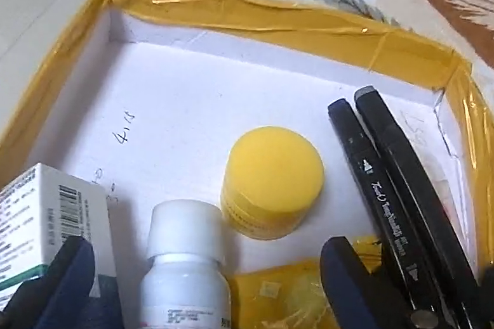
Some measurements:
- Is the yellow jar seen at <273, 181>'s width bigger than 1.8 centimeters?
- Yep
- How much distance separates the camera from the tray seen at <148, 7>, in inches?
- 8.6 inches
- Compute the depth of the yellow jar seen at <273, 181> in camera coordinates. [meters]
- 0.151 meters
